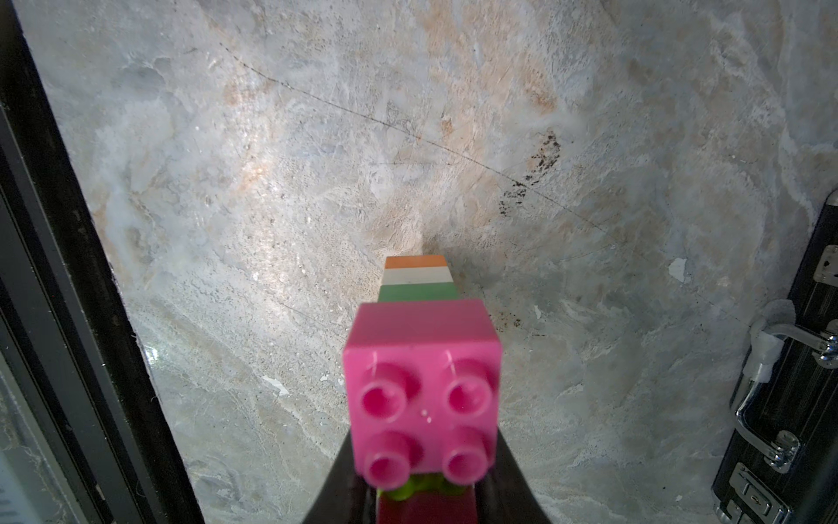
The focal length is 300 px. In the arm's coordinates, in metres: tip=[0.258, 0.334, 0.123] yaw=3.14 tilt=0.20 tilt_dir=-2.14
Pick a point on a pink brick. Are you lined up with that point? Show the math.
Pink brick: at (424, 385)
Where the gripper would land: (409, 283)
Offset right in the image ≈ -0.004 m
Offset up in the image ≈ 0.036 m, after correcting for the viewing angle (in raw pixels, the point is below the landing spot)
Image right, in the arm's axes = (cos(yaw), sin(yaw)) = (cos(3.14), sin(3.14)) = (-1.000, 0.002)
Image up, in the arm's axes = (-sin(yaw), cos(yaw)) = (-0.002, -1.000)
Move = offset right * image right + offset up * image up = -0.004 * (-1.000, 0.002) + 0.036 * (-0.002, -1.000) = (0.004, -0.036) m
New position = tip + move = (0.258, 0.334) + (0.004, -0.036) = (0.262, 0.298) m
Length of the move = sqrt(0.004^2 + (-0.036)^2) = 0.036 m
Lined up (within 0.02 m)? 0.036 >= 0.02, so no
